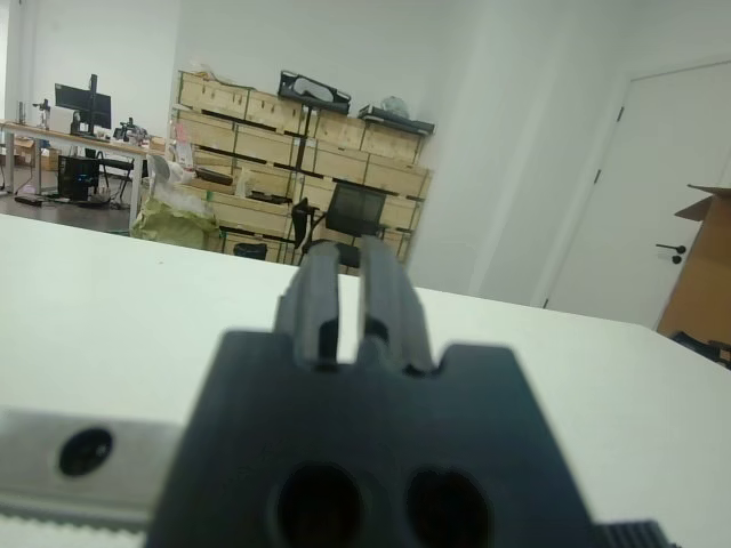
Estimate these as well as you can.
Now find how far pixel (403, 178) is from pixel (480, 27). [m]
Roughly 1.02 metres
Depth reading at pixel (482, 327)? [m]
Roughly 0.52 metres
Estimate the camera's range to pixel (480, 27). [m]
Roughly 2.09 metres
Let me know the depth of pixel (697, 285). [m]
Roughly 1.23 metres
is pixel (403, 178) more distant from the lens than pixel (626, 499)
Yes
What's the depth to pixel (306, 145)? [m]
Roughly 2.45 metres
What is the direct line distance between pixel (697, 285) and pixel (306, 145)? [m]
Roughly 2.26 metres
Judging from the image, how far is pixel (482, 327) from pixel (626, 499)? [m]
Roughly 0.29 metres
